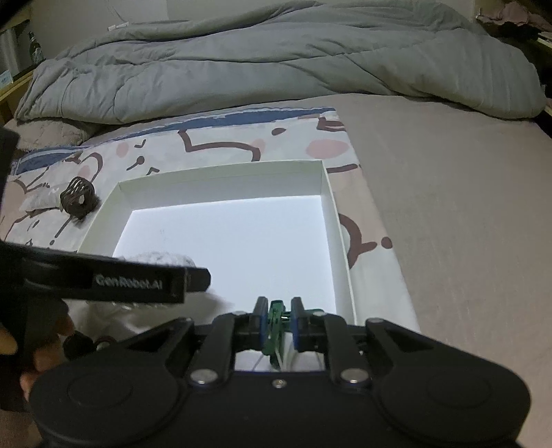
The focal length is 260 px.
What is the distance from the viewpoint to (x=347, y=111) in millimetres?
480

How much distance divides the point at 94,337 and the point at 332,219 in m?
0.263

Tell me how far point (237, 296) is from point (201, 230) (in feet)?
0.319

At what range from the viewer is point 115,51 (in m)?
0.520

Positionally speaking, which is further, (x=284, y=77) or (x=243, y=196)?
(x=284, y=77)

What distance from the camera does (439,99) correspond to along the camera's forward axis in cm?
54.7

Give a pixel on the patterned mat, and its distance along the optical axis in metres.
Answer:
(221, 145), 0.386 metres

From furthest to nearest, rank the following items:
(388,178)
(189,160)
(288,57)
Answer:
(288,57) → (189,160) → (388,178)

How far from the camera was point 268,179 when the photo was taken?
0.956 feet

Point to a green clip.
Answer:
[275, 324]

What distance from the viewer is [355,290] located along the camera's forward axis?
0.667 ft

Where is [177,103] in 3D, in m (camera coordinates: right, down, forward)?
(-0.252, -0.329, 0.521)

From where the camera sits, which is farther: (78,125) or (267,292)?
(78,125)

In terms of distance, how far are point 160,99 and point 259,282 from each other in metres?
0.548

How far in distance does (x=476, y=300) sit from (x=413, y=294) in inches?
3.13

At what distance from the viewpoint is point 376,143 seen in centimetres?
40.0

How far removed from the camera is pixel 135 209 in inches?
12.41

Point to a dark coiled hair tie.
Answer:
(78, 197)

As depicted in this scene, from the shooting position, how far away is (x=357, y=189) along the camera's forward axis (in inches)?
11.09

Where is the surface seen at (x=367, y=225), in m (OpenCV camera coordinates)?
(0.086, -0.014, 0.246)
